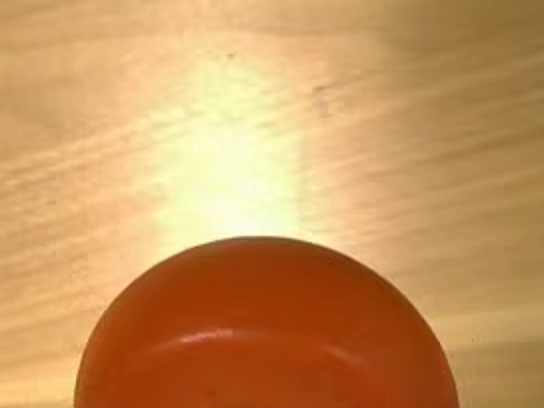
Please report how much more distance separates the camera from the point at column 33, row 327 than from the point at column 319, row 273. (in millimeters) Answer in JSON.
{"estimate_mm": 172}

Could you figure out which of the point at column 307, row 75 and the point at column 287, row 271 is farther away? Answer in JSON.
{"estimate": "point at column 307, row 75"}

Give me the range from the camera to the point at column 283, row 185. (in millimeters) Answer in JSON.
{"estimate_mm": 228}

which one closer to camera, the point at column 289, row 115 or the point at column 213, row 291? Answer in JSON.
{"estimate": "point at column 213, row 291"}

